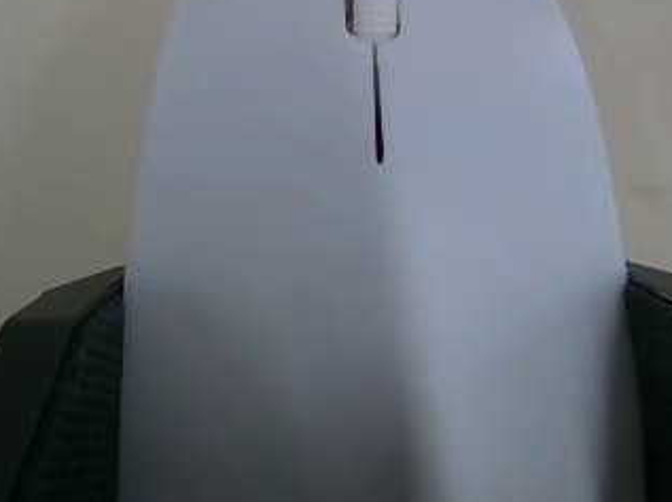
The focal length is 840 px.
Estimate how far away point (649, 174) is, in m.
0.123
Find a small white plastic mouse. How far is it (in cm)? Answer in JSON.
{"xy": [380, 494], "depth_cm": 7.3}
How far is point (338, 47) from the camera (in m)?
0.098
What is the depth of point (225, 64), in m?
0.097
